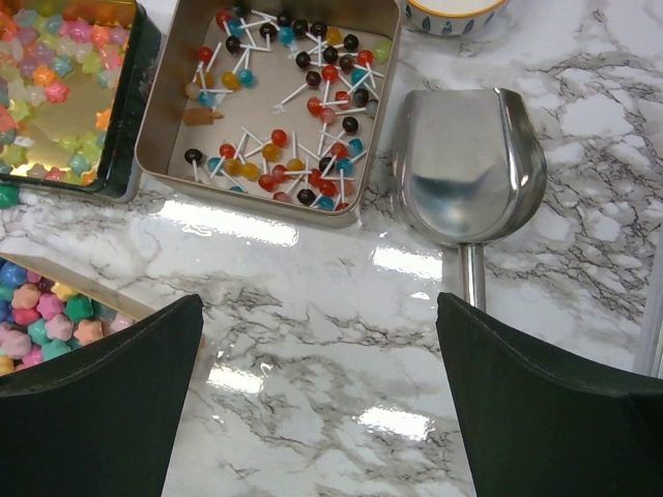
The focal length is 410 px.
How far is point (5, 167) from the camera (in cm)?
38.0
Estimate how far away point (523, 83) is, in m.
0.358
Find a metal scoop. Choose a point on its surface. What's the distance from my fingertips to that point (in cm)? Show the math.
Where the fingertips would meet: at (317, 304), depth ≈ 14.9 cm
Metal scoop: at (470, 168), depth ≈ 33.8 cm
Ahead = object depth − fingertip depth = 33.8 − 14.9 = 18.9 cm
Right of the fingertips ≈ 12.0 cm
Down from the fingertips ≈ -8.8 cm
Straight-line distance = √(ahead² + right² + down²) = √(18.9² + 12.0² + (-8.8)²) = 24.1 cm
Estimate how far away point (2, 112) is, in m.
0.384
